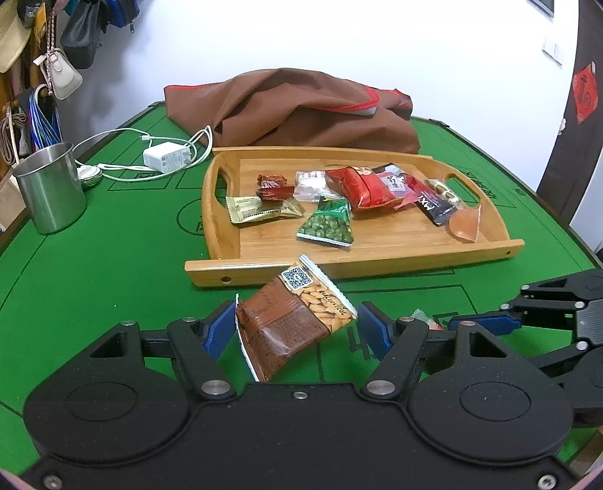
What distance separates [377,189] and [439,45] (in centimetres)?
82.0

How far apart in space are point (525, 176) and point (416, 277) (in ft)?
4.377

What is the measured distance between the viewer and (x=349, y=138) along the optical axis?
43.1 cm

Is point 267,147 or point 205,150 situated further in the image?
point 205,150

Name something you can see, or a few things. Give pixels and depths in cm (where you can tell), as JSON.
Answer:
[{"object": "white charger", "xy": [165, 160], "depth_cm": 36.7}, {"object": "steel cup", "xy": [51, 188]}, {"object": "brown almond packet", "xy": [290, 323], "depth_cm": 14.6}, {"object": "wooden tray", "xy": [377, 259], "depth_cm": 23.3}, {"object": "brown cloth bag", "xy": [294, 109], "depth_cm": 39.4}]

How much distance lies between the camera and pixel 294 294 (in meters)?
0.162

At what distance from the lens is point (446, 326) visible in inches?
8.34

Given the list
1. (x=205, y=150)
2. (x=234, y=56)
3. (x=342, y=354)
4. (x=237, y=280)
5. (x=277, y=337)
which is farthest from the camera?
(x=234, y=56)

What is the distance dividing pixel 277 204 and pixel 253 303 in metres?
0.154

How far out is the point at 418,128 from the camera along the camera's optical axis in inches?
29.20

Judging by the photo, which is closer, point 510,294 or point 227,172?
point 510,294

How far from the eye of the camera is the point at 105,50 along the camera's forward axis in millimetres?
609

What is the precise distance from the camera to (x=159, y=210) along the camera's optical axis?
1.014 ft

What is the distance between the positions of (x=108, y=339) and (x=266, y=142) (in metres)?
0.383

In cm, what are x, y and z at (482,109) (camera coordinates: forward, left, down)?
(85.2, -71.7, -50.3)

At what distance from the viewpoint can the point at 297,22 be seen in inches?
26.17

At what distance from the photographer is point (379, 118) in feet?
1.407

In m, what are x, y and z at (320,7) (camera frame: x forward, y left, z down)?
(0.637, -0.061, -0.693)
